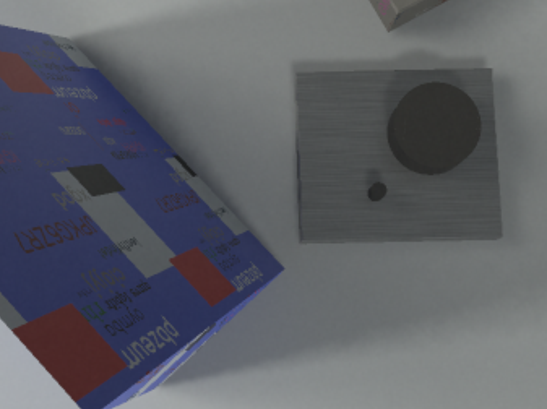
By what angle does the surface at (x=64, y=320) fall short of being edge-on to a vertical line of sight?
21 degrees.
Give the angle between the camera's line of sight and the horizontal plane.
80 degrees.
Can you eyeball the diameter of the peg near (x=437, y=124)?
31mm.
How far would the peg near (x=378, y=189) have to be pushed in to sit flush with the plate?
8mm.
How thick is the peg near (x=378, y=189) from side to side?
6mm.
